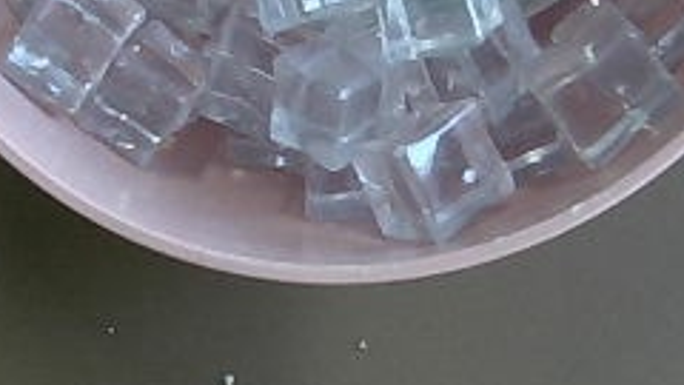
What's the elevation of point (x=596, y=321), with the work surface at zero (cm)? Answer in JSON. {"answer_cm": 0.0}
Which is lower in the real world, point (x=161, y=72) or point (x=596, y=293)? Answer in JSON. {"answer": "point (x=596, y=293)"}
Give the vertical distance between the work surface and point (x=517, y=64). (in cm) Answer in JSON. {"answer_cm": 7.0}
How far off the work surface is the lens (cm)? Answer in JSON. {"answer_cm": 35.1}
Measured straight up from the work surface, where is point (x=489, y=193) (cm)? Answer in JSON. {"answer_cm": 7.4}
